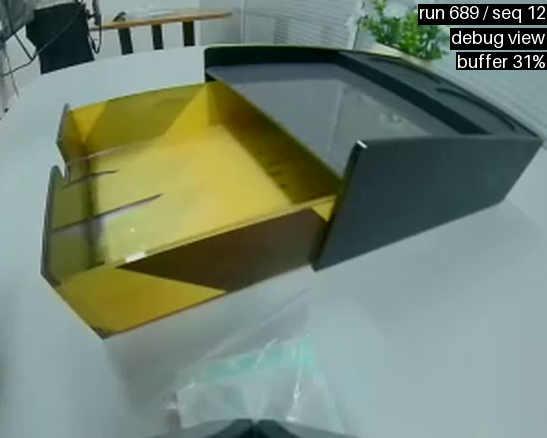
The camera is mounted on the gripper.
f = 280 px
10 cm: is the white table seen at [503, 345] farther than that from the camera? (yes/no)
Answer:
Yes
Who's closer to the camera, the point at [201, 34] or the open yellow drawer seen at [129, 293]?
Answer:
The open yellow drawer seen at [129, 293]
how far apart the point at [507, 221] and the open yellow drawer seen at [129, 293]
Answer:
33.0 cm
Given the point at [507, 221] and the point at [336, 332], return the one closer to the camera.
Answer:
The point at [336, 332]
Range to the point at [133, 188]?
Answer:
19.7 cm
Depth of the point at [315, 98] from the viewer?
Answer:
20.3 cm
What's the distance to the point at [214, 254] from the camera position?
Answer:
11.8 cm
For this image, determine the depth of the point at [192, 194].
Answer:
19.7 cm
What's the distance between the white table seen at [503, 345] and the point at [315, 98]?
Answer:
21.1 cm
